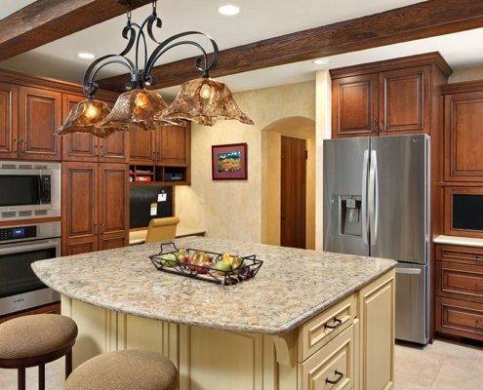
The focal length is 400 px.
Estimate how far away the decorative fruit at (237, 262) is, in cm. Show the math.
Opposite edges: (236, 255), (236, 269)
True size ≈ 6.9 cm
Apparent size = 269 - 255 = 14 px
Depth = focal length · true size / apparent size = 400 · 6.9 / 14 = 197.1 cm
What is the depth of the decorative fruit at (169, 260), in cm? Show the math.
Opposite edges: (160, 260), (176, 260)
True size ≈ 8.9 cm
Apparent size = 176 - 160 = 16 px
Depth = focal length · true size / apparent size = 400 · 8.9 / 16 = 222.5 cm
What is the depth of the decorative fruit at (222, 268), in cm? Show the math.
Opposite edges: (213, 267), (231, 267)
True size ≈ 9.2 cm
Apparent size = 231 - 213 = 18 px
Depth = focal length · true size / apparent size = 400 · 9.2 / 18 = 204.4 cm
